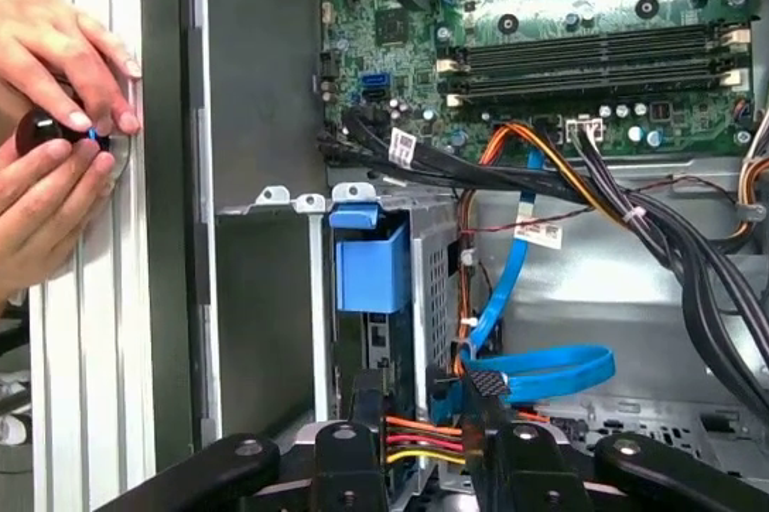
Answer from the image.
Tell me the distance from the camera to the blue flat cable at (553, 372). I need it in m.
0.179 meters.
